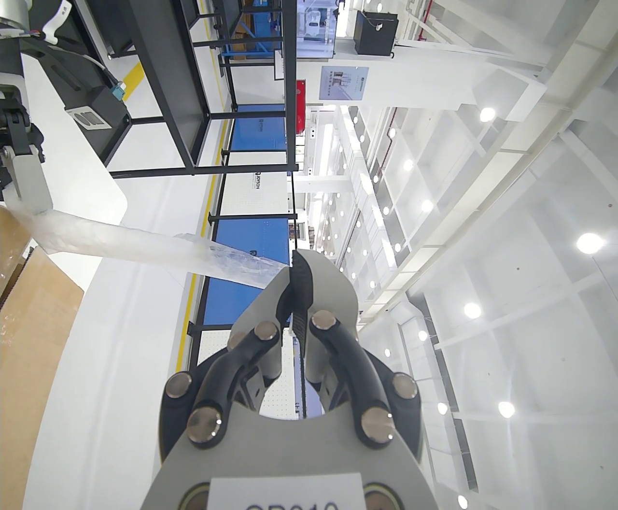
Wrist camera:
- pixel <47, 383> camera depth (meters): 0.26
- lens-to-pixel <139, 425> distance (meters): 1.58
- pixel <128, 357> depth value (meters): 1.51
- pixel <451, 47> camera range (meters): 2.61
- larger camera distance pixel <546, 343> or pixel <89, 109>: pixel <546, 343>
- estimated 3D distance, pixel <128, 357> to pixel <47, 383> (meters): 1.56
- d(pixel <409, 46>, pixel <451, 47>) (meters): 0.60
